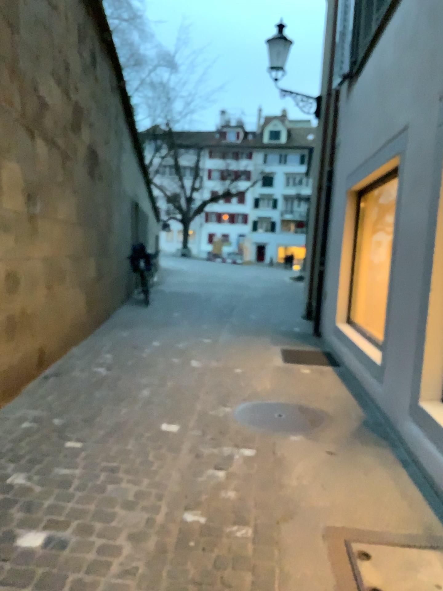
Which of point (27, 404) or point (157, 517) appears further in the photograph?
point (27, 404)

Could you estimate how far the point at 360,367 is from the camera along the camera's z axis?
462 cm

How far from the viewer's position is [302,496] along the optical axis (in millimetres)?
2521

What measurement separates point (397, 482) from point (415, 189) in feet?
6.31

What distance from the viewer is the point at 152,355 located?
499 centimetres

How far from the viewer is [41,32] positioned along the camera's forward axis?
4238 millimetres

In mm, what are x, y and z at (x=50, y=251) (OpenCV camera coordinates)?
(-1486, -327, 4379)

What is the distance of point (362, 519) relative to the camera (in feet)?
7.64

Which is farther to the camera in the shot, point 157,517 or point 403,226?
point 403,226

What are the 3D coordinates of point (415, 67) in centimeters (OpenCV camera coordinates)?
(135, -154, 347)

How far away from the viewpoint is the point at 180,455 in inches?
116

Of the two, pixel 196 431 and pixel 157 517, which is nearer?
pixel 157 517

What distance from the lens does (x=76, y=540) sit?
206 centimetres

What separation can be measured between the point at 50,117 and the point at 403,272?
3.26m

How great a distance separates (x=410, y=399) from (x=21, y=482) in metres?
2.35

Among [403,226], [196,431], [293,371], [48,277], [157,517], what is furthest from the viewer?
[293,371]

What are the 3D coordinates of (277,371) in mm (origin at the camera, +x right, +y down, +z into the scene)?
(546, 801, 4852)

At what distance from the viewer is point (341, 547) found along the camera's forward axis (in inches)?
82.3

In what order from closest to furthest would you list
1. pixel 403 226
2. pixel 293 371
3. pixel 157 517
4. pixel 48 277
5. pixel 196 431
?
pixel 157 517, pixel 196 431, pixel 403 226, pixel 48 277, pixel 293 371

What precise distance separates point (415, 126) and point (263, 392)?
2361mm

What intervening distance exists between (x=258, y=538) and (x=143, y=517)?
53cm

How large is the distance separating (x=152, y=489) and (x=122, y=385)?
1.68 m

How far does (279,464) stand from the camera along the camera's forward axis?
9.48 feet
